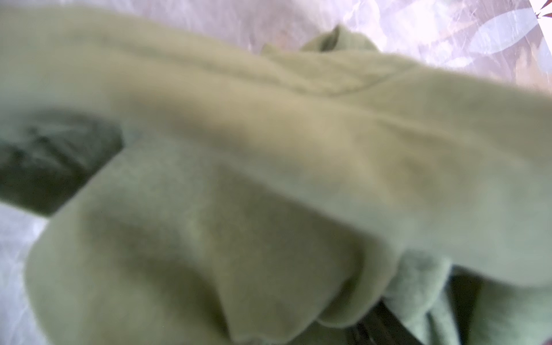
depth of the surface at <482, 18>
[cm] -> 23.5 centimeters
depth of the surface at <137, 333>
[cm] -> 5.9 centimeters
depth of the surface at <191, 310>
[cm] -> 6.5 centimeters
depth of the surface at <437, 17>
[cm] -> 20.4 centimeters
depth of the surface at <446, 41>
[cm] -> 20.9 centimeters
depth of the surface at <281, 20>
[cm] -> 14.1 centimeters
